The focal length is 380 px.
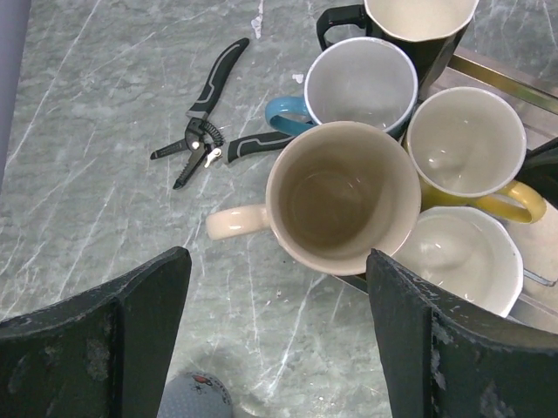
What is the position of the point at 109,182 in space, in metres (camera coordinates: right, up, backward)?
(-0.179, 0.028, -0.403)

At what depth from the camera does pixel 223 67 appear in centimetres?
39.8

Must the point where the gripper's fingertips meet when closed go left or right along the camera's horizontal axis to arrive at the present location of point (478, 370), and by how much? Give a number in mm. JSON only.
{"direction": "right", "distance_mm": 33}

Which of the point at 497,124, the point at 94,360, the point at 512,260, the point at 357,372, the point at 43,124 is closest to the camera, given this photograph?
the point at 94,360

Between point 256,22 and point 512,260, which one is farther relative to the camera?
point 256,22

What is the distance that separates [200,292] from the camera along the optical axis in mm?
371

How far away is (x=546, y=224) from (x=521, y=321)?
9.3cm

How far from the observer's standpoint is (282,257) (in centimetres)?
36.5

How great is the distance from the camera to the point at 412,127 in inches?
10.46

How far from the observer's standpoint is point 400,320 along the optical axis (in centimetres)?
10.0

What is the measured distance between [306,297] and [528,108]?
0.930ft

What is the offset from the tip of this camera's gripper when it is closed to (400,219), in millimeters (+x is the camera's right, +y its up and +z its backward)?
(77, 12, -85)

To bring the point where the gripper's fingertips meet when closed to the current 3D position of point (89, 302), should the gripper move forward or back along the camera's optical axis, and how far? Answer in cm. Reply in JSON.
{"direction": "back", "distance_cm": 5.9}

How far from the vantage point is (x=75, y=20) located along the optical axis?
1.454ft

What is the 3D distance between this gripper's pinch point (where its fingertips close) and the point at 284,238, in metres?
0.084

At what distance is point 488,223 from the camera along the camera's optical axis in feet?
0.773

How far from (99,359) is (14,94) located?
1.593ft

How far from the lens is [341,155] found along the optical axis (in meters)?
0.278

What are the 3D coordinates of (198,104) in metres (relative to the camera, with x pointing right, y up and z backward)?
(-0.083, 0.108, -0.394)

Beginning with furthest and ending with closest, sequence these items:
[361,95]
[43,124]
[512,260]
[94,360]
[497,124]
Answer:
[43,124]
[361,95]
[497,124]
[512,260]
[94,360]

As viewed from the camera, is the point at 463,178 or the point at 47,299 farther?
the point at 47,299

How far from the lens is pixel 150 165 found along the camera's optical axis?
0.400 metres

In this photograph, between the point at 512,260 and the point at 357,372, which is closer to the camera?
the point at 512,260

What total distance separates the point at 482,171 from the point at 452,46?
0.328ft

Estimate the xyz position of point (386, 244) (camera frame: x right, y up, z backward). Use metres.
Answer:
(0.068, -0.022, -0.237)

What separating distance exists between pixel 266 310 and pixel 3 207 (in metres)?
0.309

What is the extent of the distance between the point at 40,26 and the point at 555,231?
1.951 feet
